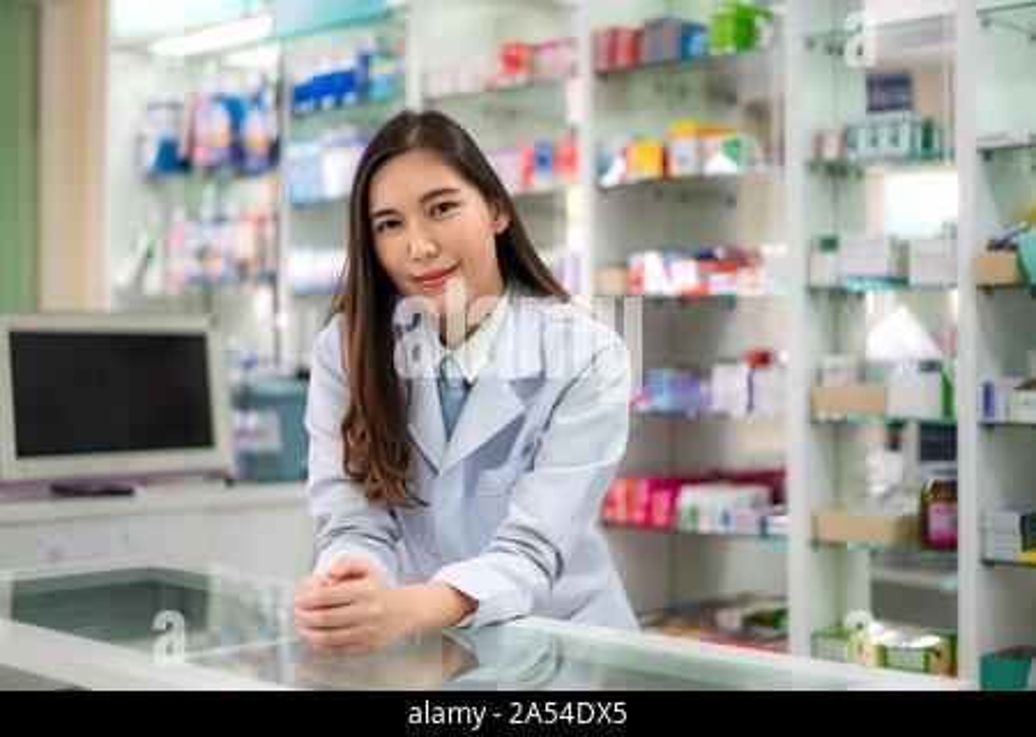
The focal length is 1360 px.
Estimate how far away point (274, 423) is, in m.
4.414
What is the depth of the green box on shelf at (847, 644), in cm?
416.8
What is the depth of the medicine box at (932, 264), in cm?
389.1
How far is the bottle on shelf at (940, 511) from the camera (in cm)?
385.7
